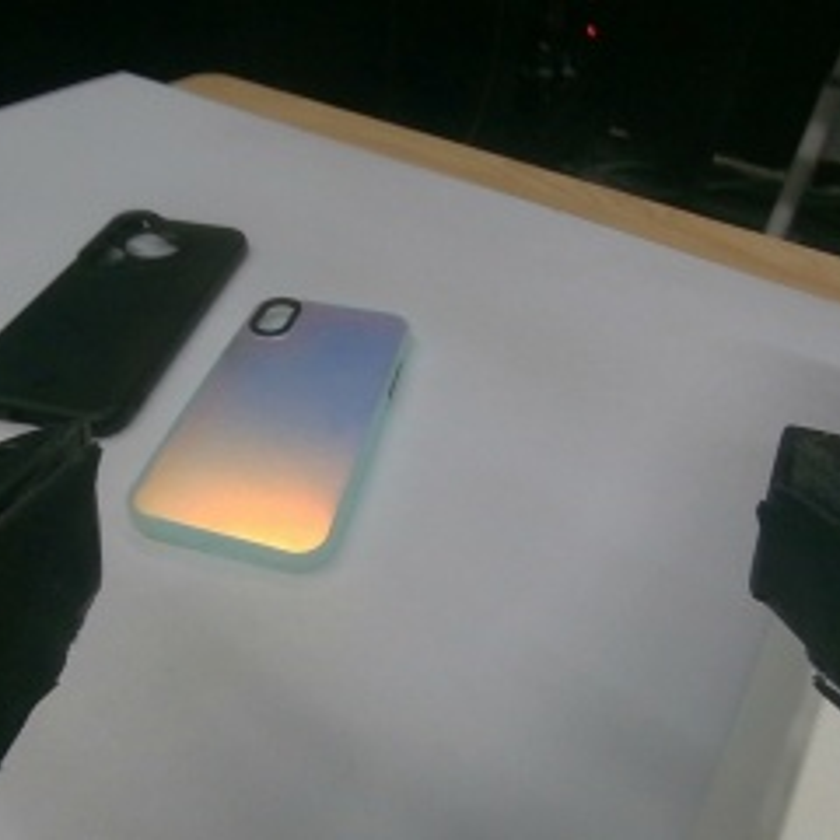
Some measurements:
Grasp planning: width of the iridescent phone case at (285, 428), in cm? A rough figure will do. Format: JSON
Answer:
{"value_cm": 7}
